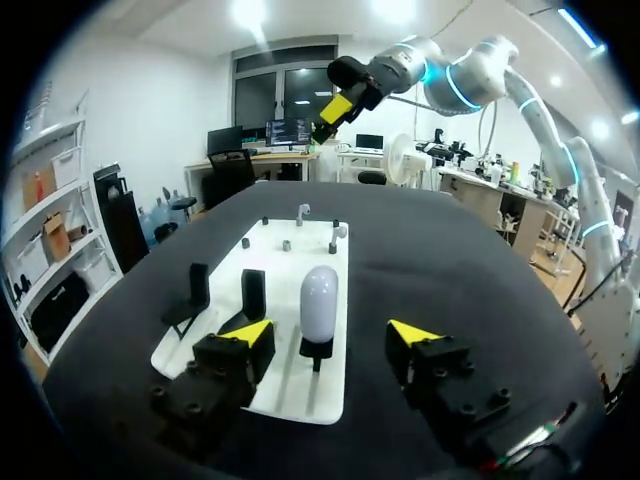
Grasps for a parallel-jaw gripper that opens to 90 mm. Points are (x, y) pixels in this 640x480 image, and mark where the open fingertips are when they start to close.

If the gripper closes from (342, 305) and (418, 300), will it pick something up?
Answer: No

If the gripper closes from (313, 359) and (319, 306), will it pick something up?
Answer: No

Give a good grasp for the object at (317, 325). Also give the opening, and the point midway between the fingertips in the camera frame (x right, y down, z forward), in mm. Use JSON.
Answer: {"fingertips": [[286, 318], [352, 322]], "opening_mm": 44, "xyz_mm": [-7, 51, 133]}

